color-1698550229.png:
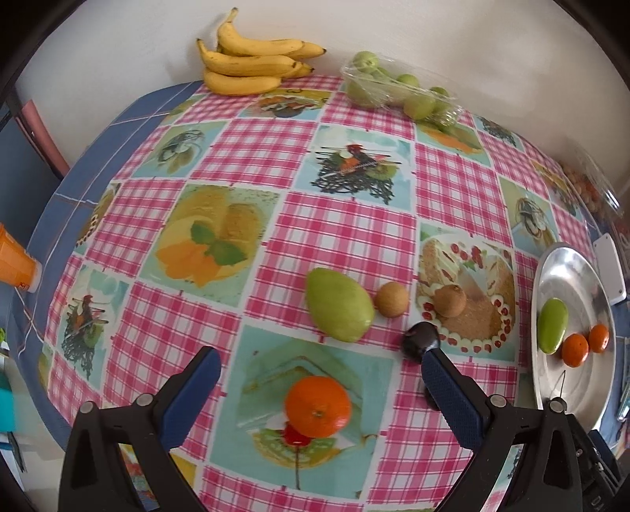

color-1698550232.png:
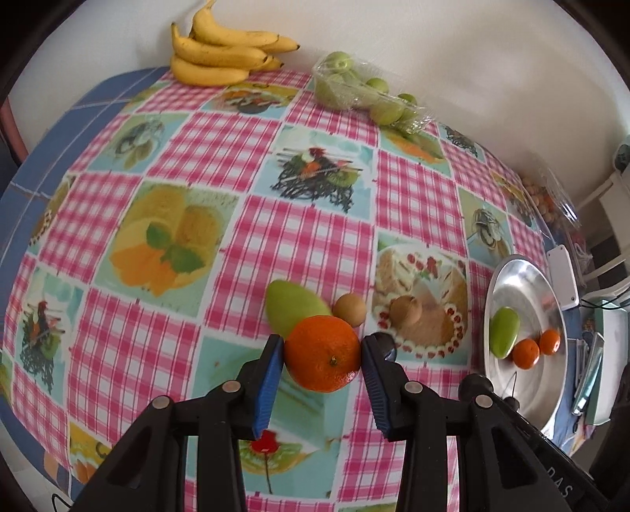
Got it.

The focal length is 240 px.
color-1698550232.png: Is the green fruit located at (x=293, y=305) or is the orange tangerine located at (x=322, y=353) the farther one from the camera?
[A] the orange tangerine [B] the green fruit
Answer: B
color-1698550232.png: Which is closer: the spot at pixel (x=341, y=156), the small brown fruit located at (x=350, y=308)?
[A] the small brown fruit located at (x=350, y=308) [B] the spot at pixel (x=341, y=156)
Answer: A
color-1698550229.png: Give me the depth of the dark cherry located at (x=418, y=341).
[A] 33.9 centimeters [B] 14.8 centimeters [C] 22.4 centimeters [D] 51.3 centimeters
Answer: B
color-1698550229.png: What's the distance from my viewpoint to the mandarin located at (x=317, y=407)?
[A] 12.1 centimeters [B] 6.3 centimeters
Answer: A
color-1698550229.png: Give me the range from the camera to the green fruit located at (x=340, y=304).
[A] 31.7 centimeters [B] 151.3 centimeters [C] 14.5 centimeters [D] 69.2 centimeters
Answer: C
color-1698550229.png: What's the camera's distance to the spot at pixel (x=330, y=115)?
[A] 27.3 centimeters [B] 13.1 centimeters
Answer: A
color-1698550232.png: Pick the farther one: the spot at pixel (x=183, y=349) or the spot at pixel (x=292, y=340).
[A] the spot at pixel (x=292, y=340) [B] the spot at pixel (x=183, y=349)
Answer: B
